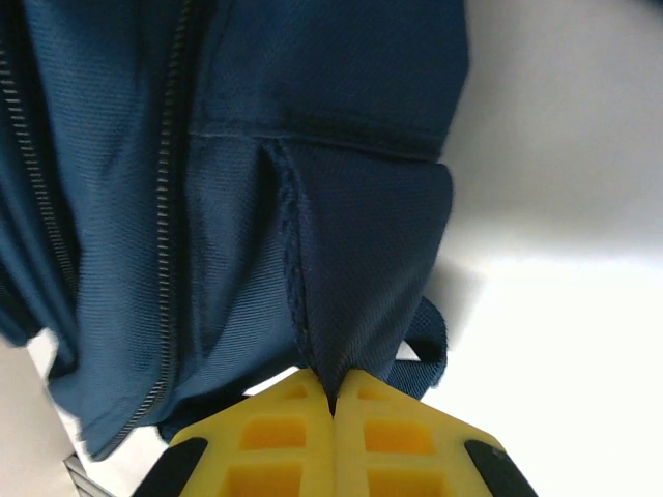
Measured from the camera, pixel x=378, y=396 is 7.9 centimetres away.
The actual distance between pixel x=256, y=229 and pixel x=617, y=398 is close to 10.8 centimetres.
The direct distance between pixel x=610, y=268 and pixel x=110, y=111 works out to 11.9 centimetres.
A string stretched from pixel x=378, y=396 to pixel x=289, y=183 would measure 4.5 centimetres.
The camera is separated from pixel x=110, y=111 by 7.6 centimetres.
